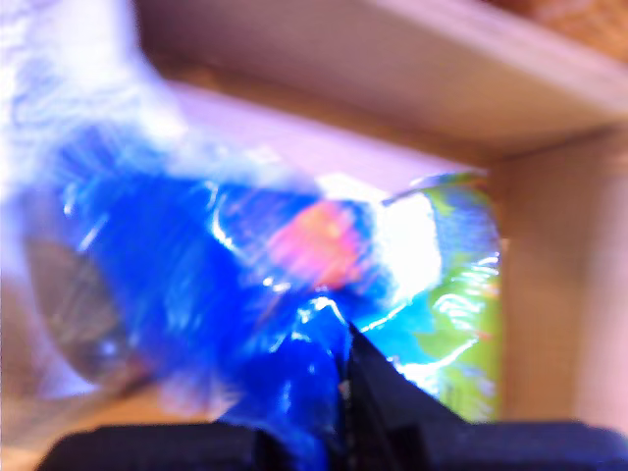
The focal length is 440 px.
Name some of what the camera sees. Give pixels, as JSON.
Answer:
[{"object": "green-and-blue packet", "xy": [456, 294]}, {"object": "blue bag", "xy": [206, 294]}]

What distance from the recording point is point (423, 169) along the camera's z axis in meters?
0.19

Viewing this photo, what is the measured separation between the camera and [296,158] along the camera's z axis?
0.555 ft

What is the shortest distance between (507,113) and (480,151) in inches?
1.25

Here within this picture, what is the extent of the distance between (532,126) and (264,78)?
98 mm

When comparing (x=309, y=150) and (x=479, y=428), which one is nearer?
(x=479, y=428)

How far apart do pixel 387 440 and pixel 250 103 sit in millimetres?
126

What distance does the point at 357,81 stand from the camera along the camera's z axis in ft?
0.49

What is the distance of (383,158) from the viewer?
185mm

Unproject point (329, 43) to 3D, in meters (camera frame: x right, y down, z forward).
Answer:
(0.002, -0.058, 0.131)

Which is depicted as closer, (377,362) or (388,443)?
(388,443)

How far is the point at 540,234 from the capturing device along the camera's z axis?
0.570ft

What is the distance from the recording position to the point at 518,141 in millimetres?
175

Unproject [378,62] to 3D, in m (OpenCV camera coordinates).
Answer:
(0.018, -0.055, 0.137)

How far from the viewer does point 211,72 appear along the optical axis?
0.15 metres

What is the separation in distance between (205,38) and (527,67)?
0.10 m

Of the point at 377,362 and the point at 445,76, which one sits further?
the point at 445,76

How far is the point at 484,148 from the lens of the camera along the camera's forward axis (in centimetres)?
18.6
